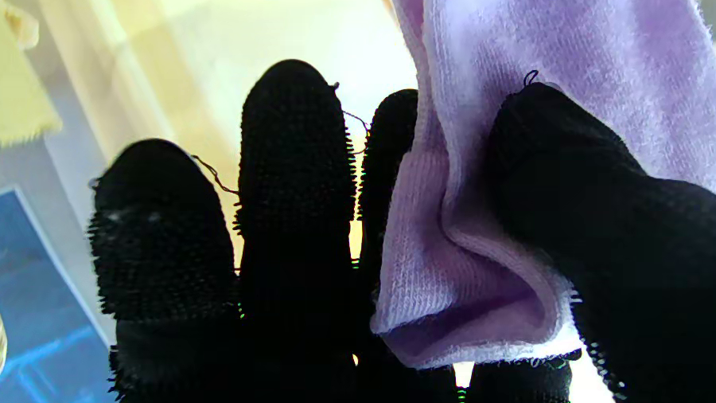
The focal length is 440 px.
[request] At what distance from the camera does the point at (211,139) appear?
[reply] I'd say 0.43 metres.
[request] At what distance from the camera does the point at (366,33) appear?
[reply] I'd say 0.50 metres.
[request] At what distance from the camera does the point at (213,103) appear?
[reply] I'd say 0.44 metres.
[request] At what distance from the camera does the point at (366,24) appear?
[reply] I'd say 0.50 metres.
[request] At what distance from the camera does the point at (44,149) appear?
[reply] I'd say 0.38 metres.
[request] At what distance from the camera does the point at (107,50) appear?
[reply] I'd say 0.42 metres.
